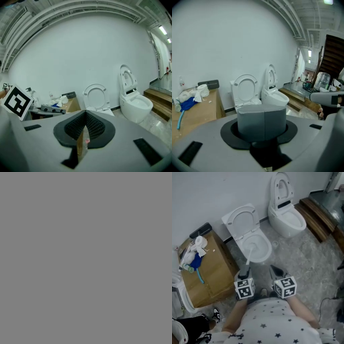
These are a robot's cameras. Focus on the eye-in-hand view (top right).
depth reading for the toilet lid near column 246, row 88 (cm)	66
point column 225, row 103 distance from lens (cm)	84
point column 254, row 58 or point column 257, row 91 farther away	point column 254, row 58
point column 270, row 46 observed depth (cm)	97
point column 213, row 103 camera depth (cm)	32
